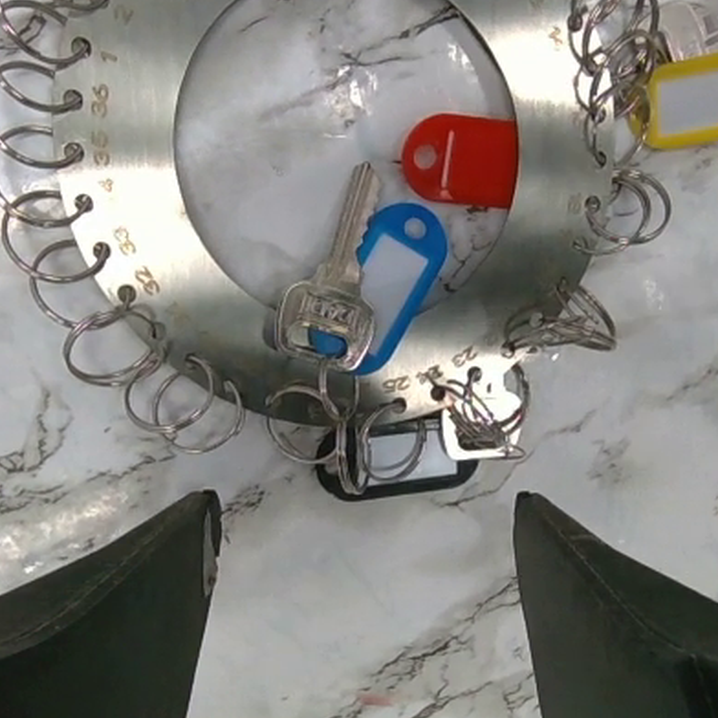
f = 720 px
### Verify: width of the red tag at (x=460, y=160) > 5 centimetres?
nope

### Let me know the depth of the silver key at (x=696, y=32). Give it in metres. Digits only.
0.194

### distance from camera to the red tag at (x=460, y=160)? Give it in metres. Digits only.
0.186

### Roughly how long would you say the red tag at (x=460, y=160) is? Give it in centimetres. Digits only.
3.1

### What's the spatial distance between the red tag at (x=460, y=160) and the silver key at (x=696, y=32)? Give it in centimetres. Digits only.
7.6

